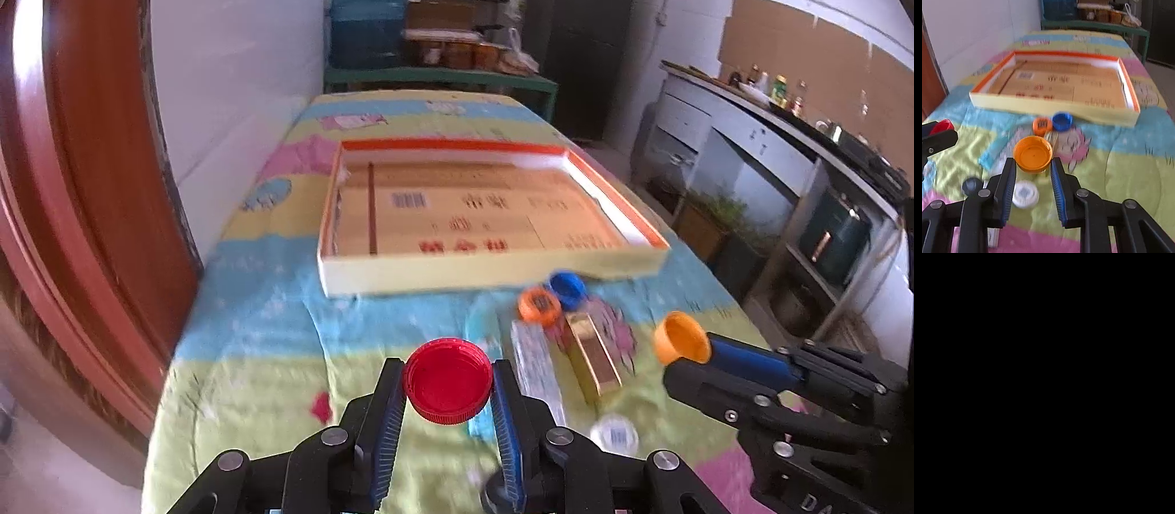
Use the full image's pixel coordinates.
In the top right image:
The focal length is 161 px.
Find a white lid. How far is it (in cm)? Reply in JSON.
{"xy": [1025, 193], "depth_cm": 16.2}
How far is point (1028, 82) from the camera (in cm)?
34.2
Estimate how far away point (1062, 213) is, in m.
0.069
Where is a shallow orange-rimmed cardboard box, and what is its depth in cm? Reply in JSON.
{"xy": [1056, 84], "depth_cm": 32.6}
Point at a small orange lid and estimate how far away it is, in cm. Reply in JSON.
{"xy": [1042, 125], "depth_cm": 23.6}
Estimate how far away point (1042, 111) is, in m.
0.262
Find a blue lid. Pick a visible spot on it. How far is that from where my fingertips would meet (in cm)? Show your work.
Where the fingertips would meet: pixel (1035, 164), depth ≈ 12.9 cm
Blue lid: pixel (1062, 121), depth ≈ 24.6 cm
Ahead = object depth - fingertip depth = 24.6 - 12.9 = 11.7 cm
Right of the fingertips ≈ 4.2 cm
Down from the fingertips ≈ -3.5 cm
Total distance = √(ahead² + right² + down²) = √(11.7² + 4.2² + (-3.5)²) = 12.9 cm
